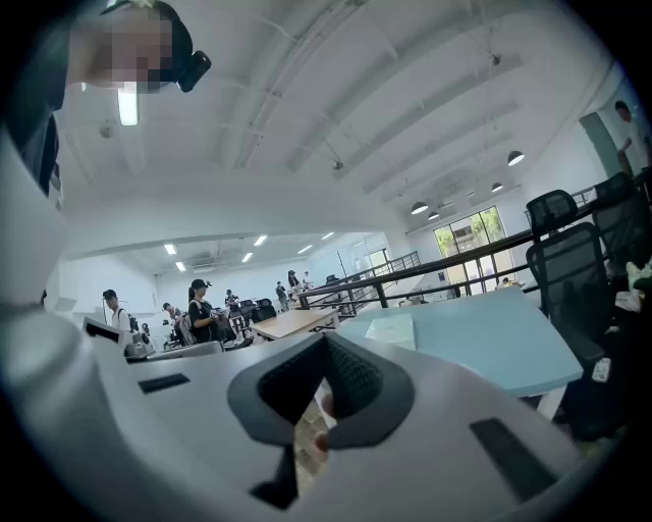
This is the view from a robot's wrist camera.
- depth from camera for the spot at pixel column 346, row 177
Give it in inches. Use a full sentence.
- The spot at pixel column 346, row 177 has a depth from the camera of 170.8 in.
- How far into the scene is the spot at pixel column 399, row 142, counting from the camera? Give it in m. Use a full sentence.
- Along the camera's viewing axis, the spot at pixel column 399, row 142 is 3.186 m out.
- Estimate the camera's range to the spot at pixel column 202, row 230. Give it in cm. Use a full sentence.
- The range from the camera to the spot at pixel column 202, row 230 is 184.0 cm.
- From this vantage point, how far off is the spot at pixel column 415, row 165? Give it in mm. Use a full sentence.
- In this image, the depth of the spot at pixel column 415, row 165 is roughly 4093 mm.
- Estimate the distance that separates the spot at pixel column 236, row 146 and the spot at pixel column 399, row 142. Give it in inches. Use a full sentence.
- The distance separating the spot at pixel column 236, row 146 and the spot at pixel column 399, row 142 is roughly 147.9 in.
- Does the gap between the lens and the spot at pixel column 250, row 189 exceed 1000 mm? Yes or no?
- Yes
